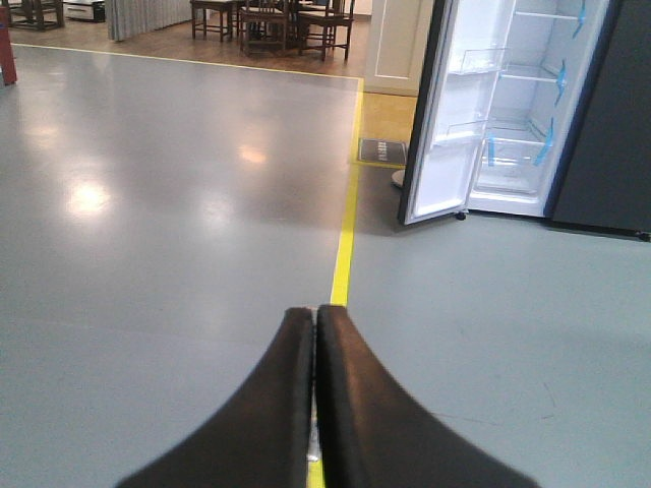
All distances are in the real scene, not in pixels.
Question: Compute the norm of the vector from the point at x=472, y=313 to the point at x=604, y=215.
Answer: 94cm.

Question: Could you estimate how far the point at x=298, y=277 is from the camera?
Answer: 181cm.

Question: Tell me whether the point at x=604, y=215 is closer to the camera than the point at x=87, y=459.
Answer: No.

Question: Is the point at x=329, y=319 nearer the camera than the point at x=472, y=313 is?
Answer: Yes.

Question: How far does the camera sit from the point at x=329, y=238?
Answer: 209cm.

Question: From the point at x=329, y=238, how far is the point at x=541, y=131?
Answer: 114cm.

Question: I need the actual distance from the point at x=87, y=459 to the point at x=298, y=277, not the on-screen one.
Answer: 89cm.

